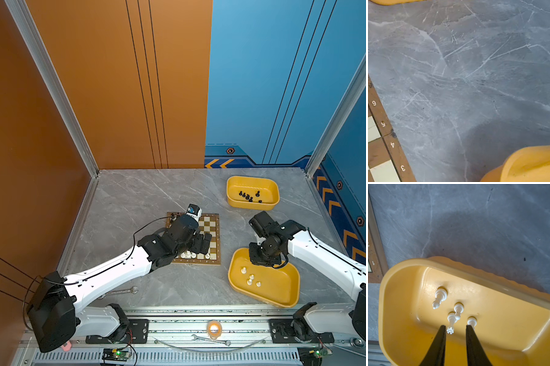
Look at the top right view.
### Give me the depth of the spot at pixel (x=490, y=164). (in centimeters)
It's roughly 32.8 cm from the lens.

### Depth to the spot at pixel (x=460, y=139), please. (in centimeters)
Looks like 32.3 cm.

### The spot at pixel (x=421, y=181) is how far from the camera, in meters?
Roughly 0.275 m.

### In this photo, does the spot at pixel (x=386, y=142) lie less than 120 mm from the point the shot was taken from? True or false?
False.

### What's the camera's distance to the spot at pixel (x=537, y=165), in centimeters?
About 33.5 cm from the camera.

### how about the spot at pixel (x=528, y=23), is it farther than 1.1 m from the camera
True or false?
False.

